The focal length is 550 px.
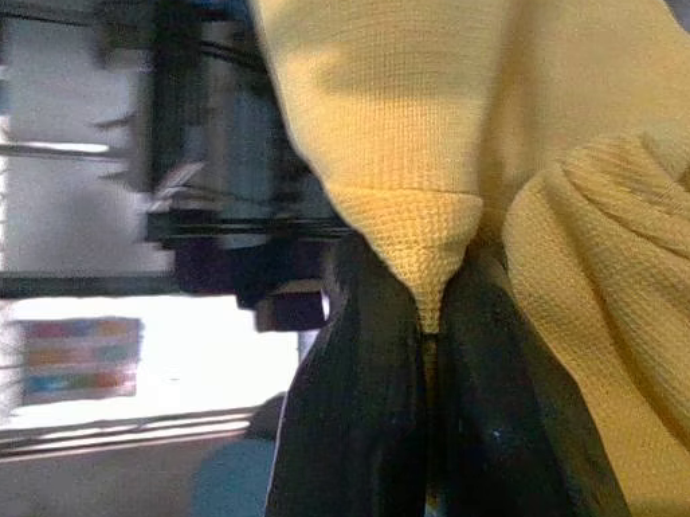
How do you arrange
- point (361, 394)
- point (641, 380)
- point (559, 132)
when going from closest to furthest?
point (361, 394), point (641, 380), point (559, 132)

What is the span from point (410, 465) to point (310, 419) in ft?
0.04

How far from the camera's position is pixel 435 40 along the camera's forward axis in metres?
0.08

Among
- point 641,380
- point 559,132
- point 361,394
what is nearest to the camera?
point 361,394

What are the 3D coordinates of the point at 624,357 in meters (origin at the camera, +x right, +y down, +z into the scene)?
(0.043, 0.015, 0.082)

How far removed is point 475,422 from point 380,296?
19 mm

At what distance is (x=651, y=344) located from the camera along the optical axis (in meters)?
0.08

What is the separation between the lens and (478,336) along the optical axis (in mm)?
67

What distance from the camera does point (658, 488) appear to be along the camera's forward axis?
7.6cm

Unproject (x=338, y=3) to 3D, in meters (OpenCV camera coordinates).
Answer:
(-0.001, -0.038, 0.079)

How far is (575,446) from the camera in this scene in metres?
0.06

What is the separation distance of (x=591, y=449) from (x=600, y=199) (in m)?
0.04

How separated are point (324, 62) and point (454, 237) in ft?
0.11

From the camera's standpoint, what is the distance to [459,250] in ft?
0.24

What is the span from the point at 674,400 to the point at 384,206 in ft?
0.16

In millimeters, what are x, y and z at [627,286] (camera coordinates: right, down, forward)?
(42, 4, 79)

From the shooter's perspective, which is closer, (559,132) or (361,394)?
(361,394)

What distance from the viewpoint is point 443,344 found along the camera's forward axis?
0.07m

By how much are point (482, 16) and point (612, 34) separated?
5.5cm

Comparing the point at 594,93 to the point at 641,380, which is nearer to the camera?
the point at 641,380

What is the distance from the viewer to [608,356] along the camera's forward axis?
83 millimetres

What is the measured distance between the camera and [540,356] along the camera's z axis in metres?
0.07

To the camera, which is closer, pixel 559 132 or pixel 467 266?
pixel 467 266
